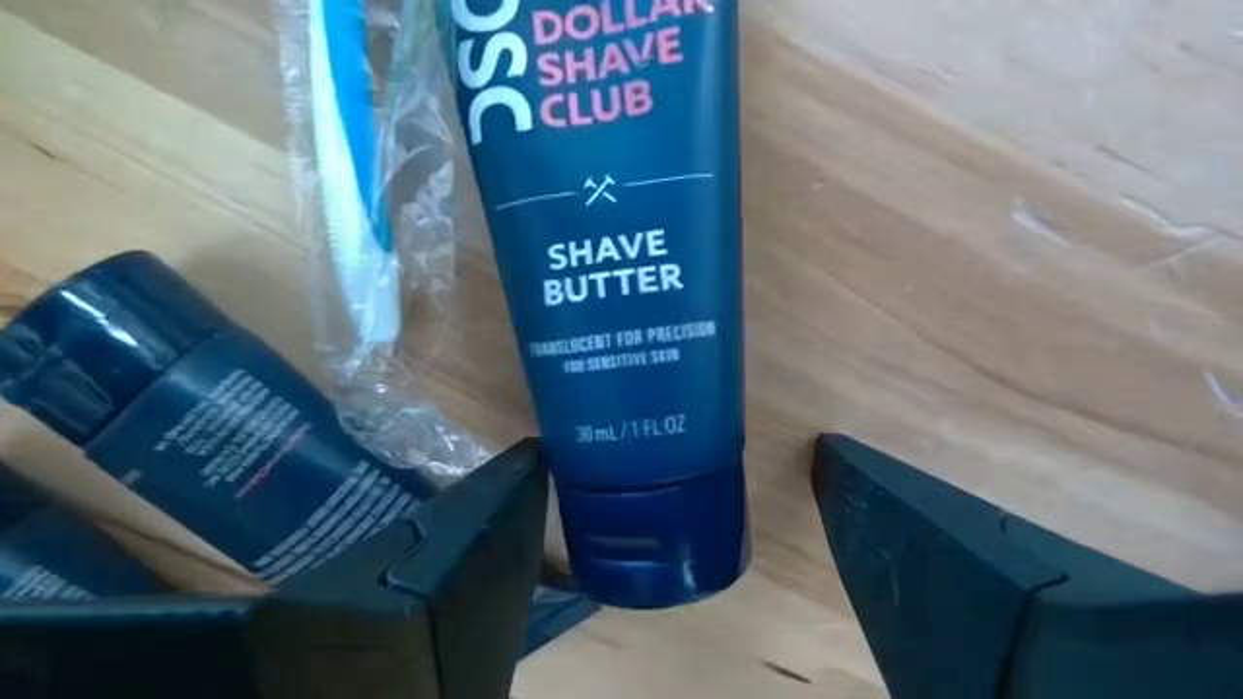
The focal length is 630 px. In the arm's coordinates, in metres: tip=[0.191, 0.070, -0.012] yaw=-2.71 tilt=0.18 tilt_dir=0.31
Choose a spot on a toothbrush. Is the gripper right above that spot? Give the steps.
Toothbrush: pixel (356, 216)
Where the gripper would land: (695, 456)
Error right in the image: about -0.049 m
Error up in the image: about 0.041 m
Image right, in the arm's axes = (cos(yaw), sin(yaw)) = (cos(-2.71), sin(-2.71)) = (-0.908, -0.418)
Image up, in the arm's axes = (-sin(yaw), cos(yaw)) = (0.418, -0.908)
Move = error right * image right + error up * image up = -0.049 * (-0.908, -0.418) + 0.041 * (0.418, -0.908) = (0.062, -0.017) m
Goal = tip + move = (0.191, 0.070) + (0.062, -0.017) = (0.253, 0.053) m
Length of the move = sqrt(0.062^2 + (-0.017)^2) = 0.064 m
Lined up (within 0.02 m)? 0.064 >= 0.02, so no
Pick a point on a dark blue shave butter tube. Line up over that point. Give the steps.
Dark blue shave butter tube: pixel (63, 562)
Where the gripper would land: (695, 456)
Error right in the image: about -0.115 m
Error up in the image: about -0.022 m
Image right, in the arm's axes = (cos(yaw), sin(yaw)) = (cos(-2.71), sin(-2.71)) = (-0.908, -0.418)
Image up, in the arm's axes = (-sin(yaw), cos(yaw)) = (0.418, -0.908)
Move = error right * image right + error up * image up = -0.115 * (-0.908, -0.418) + (-0.022) * (0.418, -0.908) = (0.095, 0.068) m
Goal = tip + move = (0.191, 0.070) + (0.095, 0.068) = (0.286, 0.138) m
Length of the move = sqrt(0.095^2 + 0.068^2) = 0.117 m
Lined up to begin with (within 0.02 m)? 0.117 >= 0.02, so no
